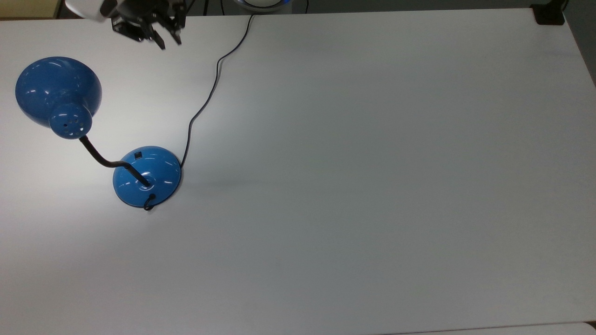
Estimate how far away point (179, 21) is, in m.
0.733
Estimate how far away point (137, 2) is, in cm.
63.7
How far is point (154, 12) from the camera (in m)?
0.688
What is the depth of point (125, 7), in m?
0.642
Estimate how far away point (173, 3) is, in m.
0.699
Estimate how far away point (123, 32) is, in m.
0.722
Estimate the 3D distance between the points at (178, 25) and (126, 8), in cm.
11.1
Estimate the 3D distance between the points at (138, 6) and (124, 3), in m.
0.020
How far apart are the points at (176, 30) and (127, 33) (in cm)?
8.5
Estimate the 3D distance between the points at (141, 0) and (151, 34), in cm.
11.0
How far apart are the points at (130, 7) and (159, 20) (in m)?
0.071
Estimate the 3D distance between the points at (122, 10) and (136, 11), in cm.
2.2
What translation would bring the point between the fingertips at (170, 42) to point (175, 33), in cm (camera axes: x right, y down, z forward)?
1.8, -0.7, -3.0
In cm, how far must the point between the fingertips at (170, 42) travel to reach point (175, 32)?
3.5
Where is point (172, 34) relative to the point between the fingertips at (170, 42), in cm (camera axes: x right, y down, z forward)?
1.5, -0.4, -3.4
